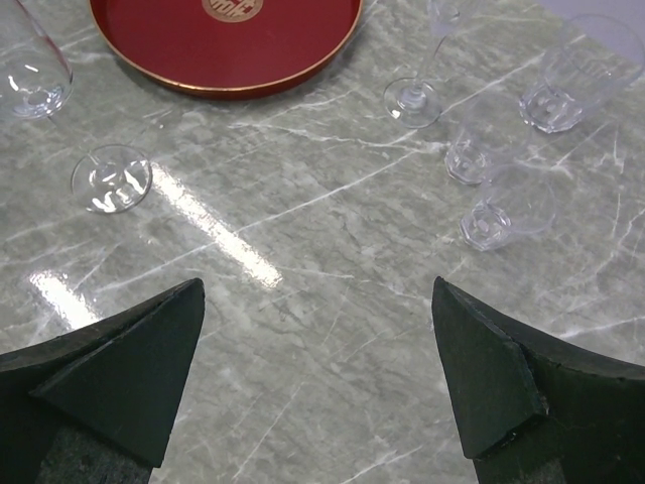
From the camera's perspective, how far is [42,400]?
6.7 centimetres

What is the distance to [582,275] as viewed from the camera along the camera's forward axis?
382mm

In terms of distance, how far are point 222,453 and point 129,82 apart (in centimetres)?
37.5

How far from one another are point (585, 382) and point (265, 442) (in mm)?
304

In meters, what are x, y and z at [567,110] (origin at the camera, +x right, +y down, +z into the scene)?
(0.272, -0.148, 0.448)

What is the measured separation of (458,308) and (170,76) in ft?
1.35

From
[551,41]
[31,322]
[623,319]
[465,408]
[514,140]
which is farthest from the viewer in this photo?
[551,41]

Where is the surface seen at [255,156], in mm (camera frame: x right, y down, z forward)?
(-75, -84, 398)

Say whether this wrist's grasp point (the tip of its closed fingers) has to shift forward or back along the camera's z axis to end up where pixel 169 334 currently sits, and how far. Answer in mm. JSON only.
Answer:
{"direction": "back", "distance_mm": 30}

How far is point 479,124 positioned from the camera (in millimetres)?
433

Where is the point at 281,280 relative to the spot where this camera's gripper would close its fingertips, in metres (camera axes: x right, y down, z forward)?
(-0.038, 0.018, 0.209)

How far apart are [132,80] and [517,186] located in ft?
1.38

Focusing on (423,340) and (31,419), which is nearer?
(31,419)

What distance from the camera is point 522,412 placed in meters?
0.08

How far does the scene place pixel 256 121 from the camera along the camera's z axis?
1.354 ft

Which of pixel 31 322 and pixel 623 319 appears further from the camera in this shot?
pixel 623 319

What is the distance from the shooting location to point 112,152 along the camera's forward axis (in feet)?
1.27

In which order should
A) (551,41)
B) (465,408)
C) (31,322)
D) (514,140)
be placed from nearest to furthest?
(465,408), (31,322), (514,140), (551,41)

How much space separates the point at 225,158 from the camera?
0.40 meters

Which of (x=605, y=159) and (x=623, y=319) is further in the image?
(x=605, y=159)

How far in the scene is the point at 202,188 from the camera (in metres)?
0.38

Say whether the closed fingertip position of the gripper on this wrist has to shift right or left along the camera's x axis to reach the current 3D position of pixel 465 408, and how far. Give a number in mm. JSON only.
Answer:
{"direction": "right", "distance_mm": 44}

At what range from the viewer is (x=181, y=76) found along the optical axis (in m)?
0.42

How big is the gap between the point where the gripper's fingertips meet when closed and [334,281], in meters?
0.21

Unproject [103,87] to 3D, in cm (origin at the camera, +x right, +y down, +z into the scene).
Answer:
(-23.9, -16.1, 41.3)

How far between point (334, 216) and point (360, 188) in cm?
4.1

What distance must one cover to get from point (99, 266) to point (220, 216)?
4.50 inches
